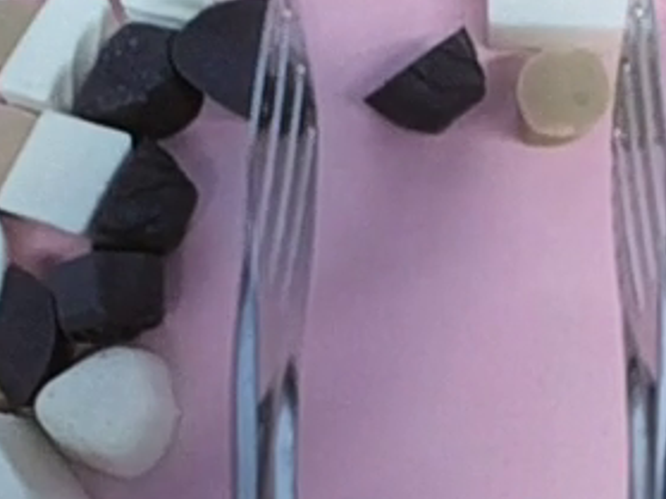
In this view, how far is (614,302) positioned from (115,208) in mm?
117

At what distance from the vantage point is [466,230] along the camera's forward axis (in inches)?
7.48

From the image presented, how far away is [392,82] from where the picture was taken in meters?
0.18

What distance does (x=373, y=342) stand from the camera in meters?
0.18

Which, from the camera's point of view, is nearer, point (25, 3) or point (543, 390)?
point (543, 390)

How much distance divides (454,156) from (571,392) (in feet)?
0.21

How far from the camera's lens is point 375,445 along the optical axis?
0.576 feet

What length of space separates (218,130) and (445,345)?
80 mm

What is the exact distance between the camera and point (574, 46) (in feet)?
0.64

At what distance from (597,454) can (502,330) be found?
0.04 metres

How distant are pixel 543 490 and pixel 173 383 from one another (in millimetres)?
89

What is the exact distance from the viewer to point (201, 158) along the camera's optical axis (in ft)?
0.67

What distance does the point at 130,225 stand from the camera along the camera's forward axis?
0.18 metres

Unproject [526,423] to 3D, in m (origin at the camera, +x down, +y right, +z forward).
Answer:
(0.039, 0.043, 0.174)

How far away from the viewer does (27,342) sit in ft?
0.58

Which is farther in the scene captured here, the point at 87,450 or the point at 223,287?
the point at 223,287

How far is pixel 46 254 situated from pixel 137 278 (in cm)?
3.8

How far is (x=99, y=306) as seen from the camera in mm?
169

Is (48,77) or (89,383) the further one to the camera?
(48,77)

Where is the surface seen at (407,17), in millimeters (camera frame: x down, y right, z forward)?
(-63, 19, 211)

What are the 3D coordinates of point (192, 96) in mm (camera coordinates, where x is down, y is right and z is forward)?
(-39, -36, 201)
